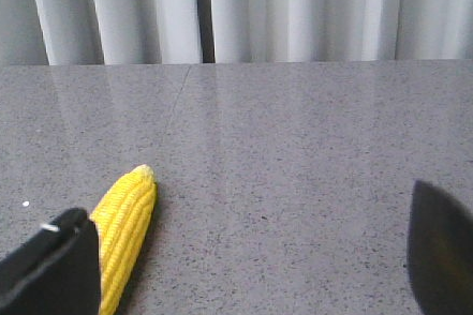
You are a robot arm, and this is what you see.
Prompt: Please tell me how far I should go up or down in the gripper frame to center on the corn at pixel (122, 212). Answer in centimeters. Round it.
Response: down 17

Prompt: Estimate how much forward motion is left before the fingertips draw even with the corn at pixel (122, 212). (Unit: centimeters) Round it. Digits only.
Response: 27

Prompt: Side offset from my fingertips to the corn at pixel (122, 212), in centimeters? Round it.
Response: left 11

